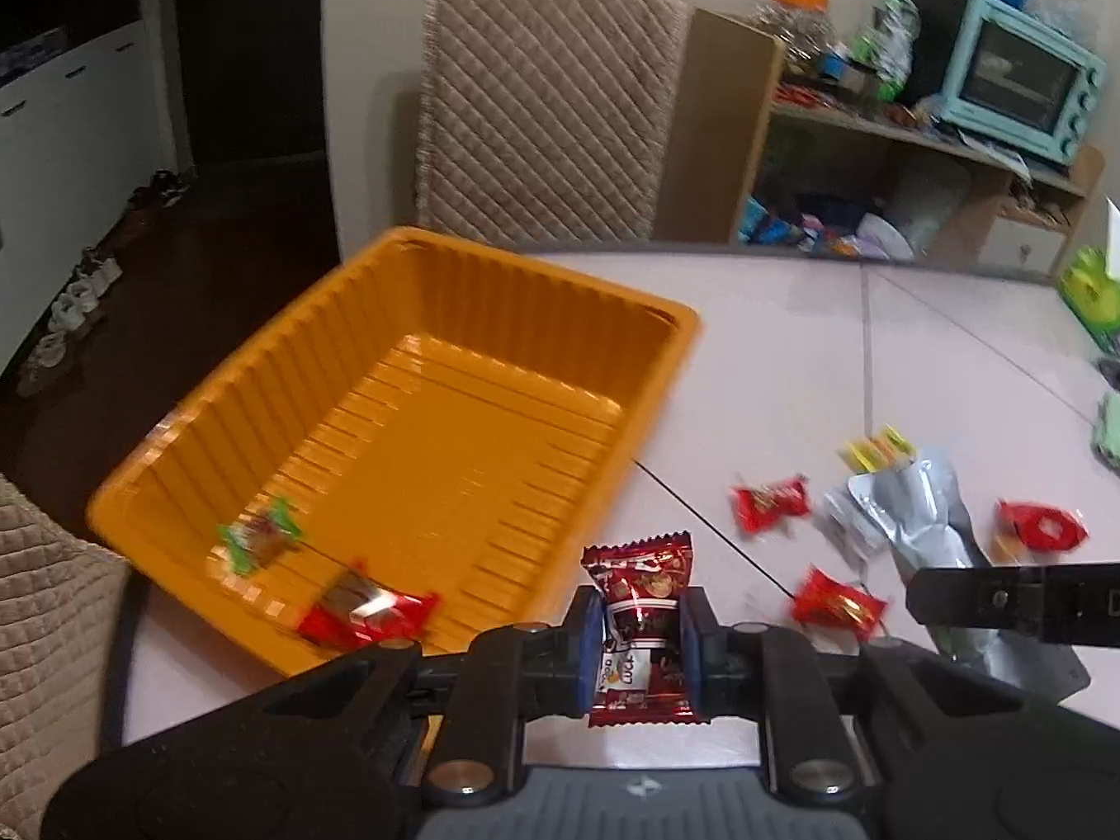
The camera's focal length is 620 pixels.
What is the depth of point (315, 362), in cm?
31.6
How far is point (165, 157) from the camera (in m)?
1.93
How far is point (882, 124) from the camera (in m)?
0.91
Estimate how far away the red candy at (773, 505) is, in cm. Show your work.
Physical size: about 4.1 cm
Edges: (734, 512), (808, 500)
Apparent size = sqrt((808 - 734)^2 + (512 - 500)^2) = 75 px
Distance from the camera = focal length * physical size / apparent size = 620 * 4.1 / 75 = 33.9 cm
